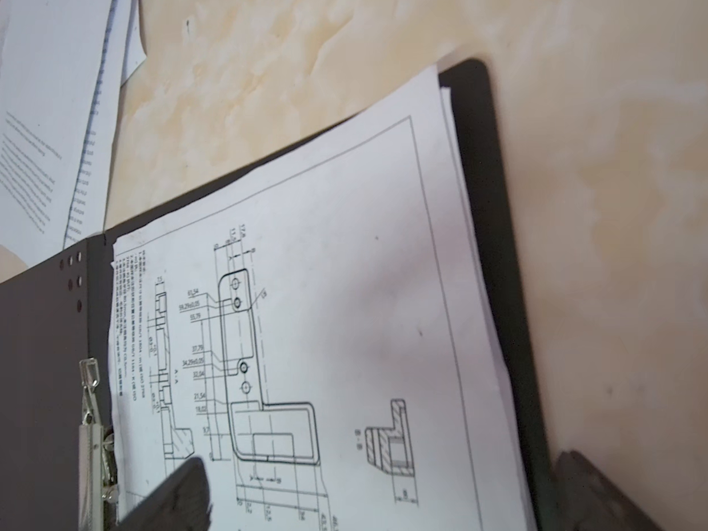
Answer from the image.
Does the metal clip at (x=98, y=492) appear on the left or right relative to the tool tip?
left
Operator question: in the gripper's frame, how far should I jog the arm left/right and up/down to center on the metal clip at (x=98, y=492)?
left by 0.152 metres; down by 0.114 metres
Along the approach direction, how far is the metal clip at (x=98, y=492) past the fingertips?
0.074 metres
